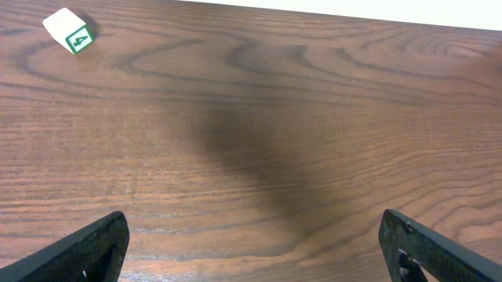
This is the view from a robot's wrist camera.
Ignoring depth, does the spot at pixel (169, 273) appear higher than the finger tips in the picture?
No.
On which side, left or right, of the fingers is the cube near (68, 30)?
Left, that's it.
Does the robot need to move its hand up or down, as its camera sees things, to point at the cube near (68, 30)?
It's up.
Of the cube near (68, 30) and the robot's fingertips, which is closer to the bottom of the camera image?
The robot's fingertips are closer to the bottom edge than the cube near (68, 30).
